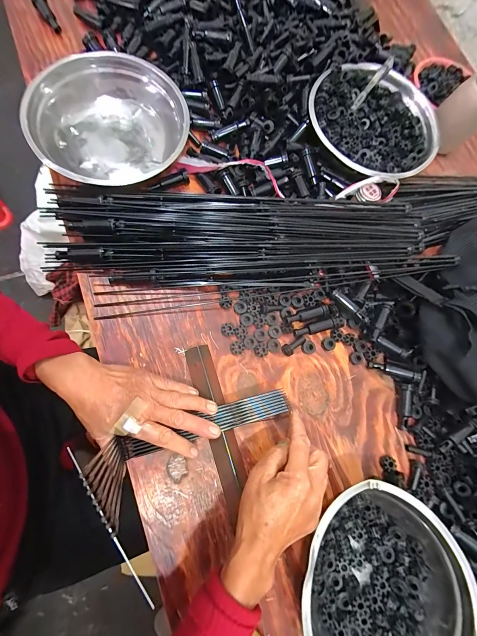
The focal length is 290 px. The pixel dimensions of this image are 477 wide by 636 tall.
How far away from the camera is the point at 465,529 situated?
40.3 cm

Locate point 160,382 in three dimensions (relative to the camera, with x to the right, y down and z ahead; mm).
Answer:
(-102, 83, 369)

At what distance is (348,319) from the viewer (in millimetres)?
464

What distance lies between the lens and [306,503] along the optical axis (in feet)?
1.020

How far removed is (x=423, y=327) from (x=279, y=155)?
0.338 m

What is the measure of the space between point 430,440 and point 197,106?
0.639 metres

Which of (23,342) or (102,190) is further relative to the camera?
(102,190)

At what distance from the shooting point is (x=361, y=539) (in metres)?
0.391

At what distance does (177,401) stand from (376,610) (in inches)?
13.47

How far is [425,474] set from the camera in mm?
435

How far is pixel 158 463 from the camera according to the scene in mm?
366

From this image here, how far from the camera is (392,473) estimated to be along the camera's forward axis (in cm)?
41.8

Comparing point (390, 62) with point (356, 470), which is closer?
point (356, 470)

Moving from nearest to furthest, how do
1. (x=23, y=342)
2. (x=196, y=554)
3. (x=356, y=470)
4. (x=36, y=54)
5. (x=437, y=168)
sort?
1. (x=23, y=342)
2. (x=196, y=554)
3. (x=356, y=470)
4. (x=36, y=54)
5. (x=437, y=168)

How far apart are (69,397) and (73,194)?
27.6 cm

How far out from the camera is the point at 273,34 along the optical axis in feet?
1.676

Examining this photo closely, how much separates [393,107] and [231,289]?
18.88 inches

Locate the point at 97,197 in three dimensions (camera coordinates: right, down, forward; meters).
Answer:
(-0.194, -0.166, 0.381)

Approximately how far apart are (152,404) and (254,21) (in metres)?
0.667

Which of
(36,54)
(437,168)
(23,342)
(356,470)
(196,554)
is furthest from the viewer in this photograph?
(437,168)

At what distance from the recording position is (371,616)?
0.367 m

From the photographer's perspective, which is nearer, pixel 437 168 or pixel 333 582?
pixel 333 582

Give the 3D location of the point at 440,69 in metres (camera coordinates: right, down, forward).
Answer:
(0.428, -0.531, 0.643)
